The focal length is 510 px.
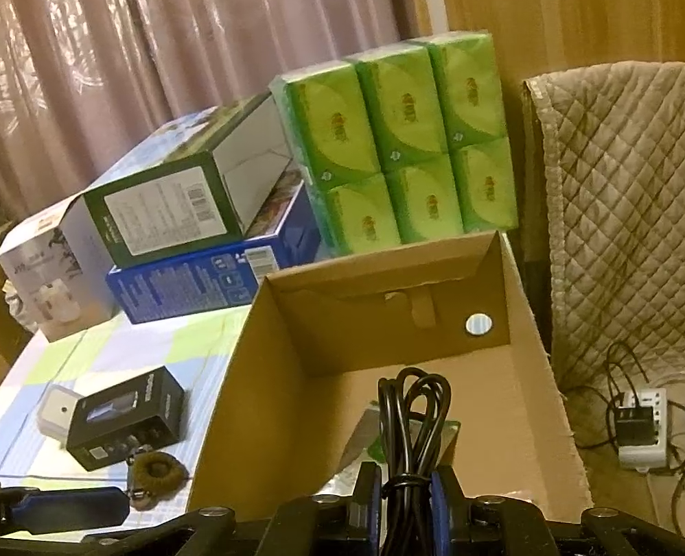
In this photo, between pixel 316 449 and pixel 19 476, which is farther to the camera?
pixel 19 476

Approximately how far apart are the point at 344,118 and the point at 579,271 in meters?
0.401

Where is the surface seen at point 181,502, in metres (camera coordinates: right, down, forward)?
(-0.155, 0.202, 0.429)

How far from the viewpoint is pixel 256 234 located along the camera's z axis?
0.631 meters

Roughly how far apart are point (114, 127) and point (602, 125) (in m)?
1.556

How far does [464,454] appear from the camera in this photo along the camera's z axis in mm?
387

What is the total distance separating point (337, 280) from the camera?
0.449 m

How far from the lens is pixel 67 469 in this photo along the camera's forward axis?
50.5 cm

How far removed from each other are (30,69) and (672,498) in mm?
2137

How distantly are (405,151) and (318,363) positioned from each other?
0.261 meters

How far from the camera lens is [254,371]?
39.5 cm

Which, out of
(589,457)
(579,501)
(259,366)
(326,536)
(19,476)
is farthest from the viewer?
(589,457)

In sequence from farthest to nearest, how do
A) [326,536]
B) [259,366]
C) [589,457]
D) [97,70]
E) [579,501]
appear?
1. [97,70]
2. [589,457]
3. [259,366]
4. [579,501]
5. [326,536]

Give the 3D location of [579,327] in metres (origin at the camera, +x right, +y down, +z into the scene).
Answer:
(0.363, 0.069, 0.729)

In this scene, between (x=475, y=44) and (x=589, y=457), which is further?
(x=589, y=457)

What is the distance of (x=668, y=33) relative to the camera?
1.831ft

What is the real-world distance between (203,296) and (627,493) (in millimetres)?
657

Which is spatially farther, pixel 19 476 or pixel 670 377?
pixel 670 377

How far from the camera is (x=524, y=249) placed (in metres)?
0.719

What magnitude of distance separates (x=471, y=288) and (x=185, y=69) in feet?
4.587

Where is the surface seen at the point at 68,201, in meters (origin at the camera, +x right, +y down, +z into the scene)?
(-0.429, -0.131, 0.718)

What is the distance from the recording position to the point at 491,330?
1.545 feet

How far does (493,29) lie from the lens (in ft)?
1.999
